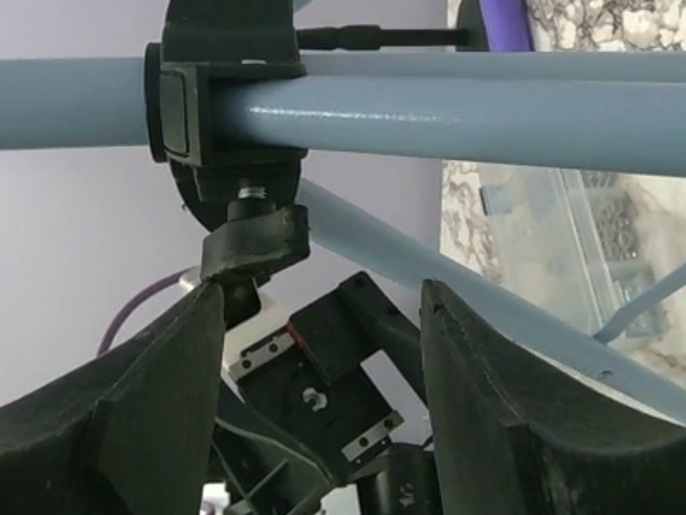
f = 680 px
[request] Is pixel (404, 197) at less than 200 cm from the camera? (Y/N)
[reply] Y.
